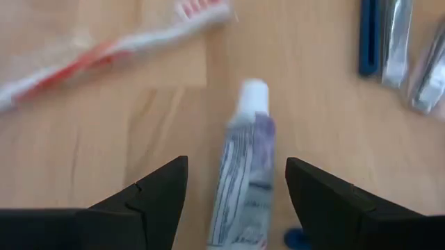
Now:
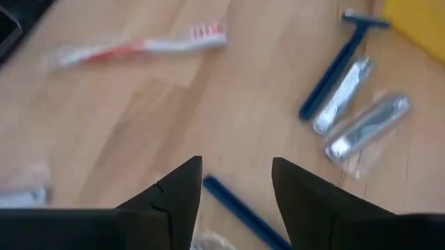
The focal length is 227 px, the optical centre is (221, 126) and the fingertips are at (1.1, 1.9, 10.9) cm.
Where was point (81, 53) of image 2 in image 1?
[17, 87]
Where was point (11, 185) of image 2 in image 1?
out of view
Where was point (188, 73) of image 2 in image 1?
[197, 67]
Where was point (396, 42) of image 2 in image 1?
out of view
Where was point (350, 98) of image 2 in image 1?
[409, 34]
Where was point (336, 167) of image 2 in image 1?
[429, 118]
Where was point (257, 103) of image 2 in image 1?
[305, 76]
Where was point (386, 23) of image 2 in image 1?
out of view
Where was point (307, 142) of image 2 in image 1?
[384, 101]
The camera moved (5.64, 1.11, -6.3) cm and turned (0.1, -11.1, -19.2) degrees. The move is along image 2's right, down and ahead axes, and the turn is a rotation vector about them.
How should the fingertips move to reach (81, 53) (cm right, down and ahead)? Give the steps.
In image 1: (17, 87)
Lens distortion: small
Without the rotation = (17, 87) rotated by (-0.1, 11.1, 19.2) degrees = (105, 42)
Shift in x = 105 - 81 = 24 px
Pixels from centre = 105 - 221 = -116 px
Depth = (focal length · move right - pixels from centre · move ahead) / shift = (227 · 5.64 - (-116) · (-6.3)) / 24 = (1280.28 - 730.8) / 24 = 549.48 / 24 = 22.9 cm
Right of the camera ≈ -14.3 cm
Down from the camera ≈ -7.4 cm
Offset = (right, down, depth) - fingertips = (-14.3, -7.4, 22.9) - (1.1, 1.9, 10.9) = (-15.4, -9.3, 12.0) cm
Between the fingers? no
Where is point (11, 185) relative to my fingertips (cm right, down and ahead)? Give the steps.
In image 1: out of view, so can't triangulate
Depth by eye ≈ 18.1 cm
Right of the camera ≈ -17.0 cm
Down from the camera ≈ 4.8 cm
Offset = (right, down, depth) - fingertips = (-17.0, 4.8, 18.1) - (1.1, 1.9, 10.9) = (-18.1, 2.9, 7.2) cm
Between the fingers? no
